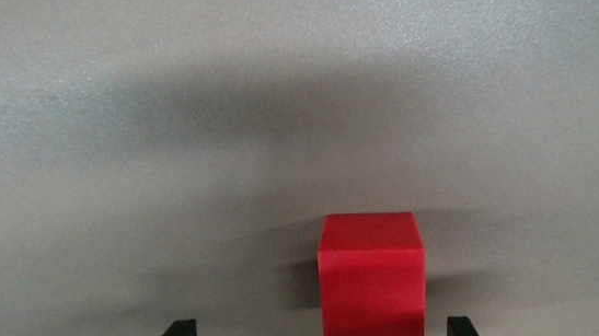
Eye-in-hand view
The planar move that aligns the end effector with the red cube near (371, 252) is 2 cm to the right and 3 cm up.
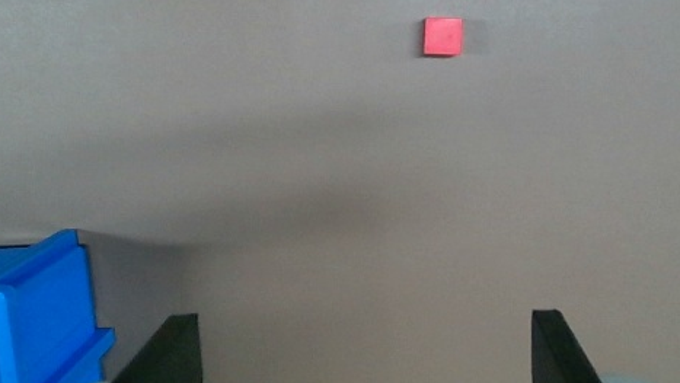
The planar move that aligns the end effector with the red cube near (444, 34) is 5 cm to the right and 9 cm up.
